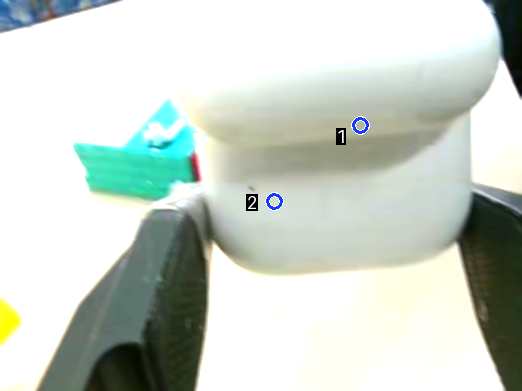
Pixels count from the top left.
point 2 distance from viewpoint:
85 millimetres.
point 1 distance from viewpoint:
74 millimetres.
